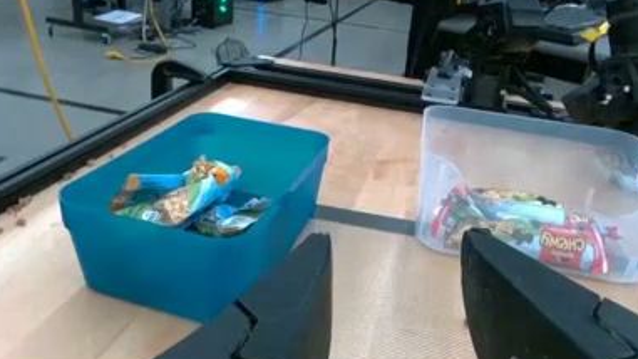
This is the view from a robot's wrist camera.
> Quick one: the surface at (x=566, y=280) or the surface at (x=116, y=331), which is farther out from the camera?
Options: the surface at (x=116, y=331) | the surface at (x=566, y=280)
the surface at (x=116, y=331)
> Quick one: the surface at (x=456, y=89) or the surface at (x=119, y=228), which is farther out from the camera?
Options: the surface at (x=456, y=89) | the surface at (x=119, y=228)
the surface at (x=456, y=89)
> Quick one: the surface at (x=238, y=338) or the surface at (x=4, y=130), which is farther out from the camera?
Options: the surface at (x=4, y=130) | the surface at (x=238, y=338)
the surface at (x=4, y=130)
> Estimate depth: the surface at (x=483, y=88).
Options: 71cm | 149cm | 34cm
71cm
